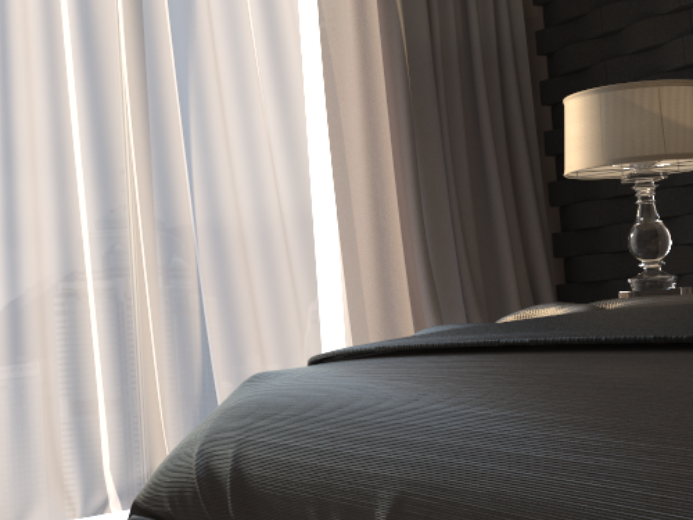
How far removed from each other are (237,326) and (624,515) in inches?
114

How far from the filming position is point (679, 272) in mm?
4104

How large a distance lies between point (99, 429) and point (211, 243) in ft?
2.35

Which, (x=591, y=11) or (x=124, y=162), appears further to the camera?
(x=591, y=11)

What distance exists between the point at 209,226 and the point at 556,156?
149 centimetres

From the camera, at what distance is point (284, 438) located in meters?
1.84

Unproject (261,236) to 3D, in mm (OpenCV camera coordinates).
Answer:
(-281, -80, 4076)

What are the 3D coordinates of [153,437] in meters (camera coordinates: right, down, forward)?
(-0.58, 0.53, 3.72)

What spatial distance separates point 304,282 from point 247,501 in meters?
2.34

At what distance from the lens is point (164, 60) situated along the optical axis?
3843mm

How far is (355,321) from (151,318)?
2.48 ft

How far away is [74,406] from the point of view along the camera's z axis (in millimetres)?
3626

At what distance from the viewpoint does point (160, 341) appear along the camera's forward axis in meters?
3.87

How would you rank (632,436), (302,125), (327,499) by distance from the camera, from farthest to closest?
(302,125) → (327,499) → (632,436)

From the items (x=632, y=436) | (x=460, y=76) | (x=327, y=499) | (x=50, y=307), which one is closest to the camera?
(x=632, y=436)

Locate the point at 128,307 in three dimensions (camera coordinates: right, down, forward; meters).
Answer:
(-0.65, 0.14, 3.72)

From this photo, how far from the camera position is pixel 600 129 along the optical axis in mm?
3390

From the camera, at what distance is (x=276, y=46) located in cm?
417

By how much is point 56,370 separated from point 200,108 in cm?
96

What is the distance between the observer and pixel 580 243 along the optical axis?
15.1ft

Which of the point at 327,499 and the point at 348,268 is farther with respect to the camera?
the point at 348,268

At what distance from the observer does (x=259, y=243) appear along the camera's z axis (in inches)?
160
